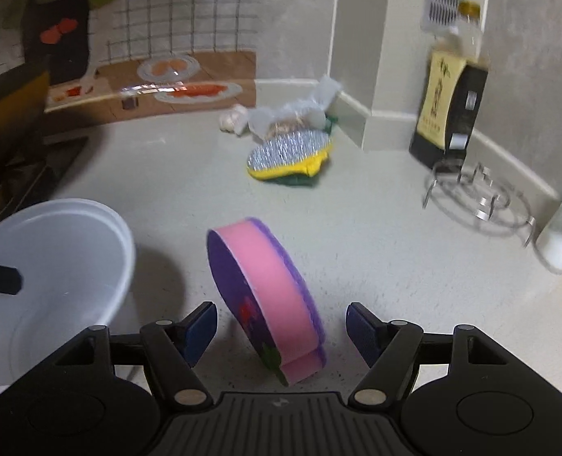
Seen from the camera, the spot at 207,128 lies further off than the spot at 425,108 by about 0.09 m.
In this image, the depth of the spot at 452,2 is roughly 0.32 m.
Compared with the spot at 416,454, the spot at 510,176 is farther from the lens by 0.33 m.
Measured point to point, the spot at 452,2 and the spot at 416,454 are 0.54 m apart.
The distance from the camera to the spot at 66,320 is 0.19 m.
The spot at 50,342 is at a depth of 0.17 m.
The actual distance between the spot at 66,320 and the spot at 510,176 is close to 0.57 m.
